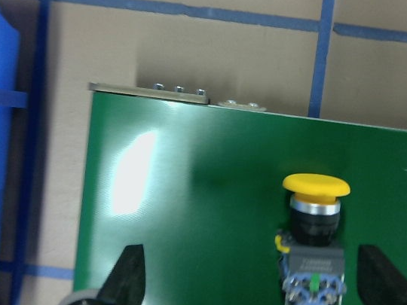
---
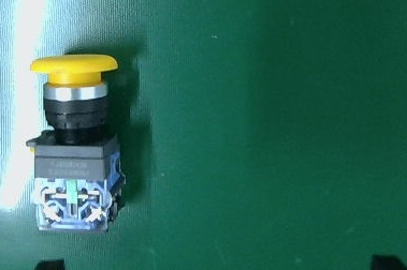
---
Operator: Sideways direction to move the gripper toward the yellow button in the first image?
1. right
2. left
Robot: 1
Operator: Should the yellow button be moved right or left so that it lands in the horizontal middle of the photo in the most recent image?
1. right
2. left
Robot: 1
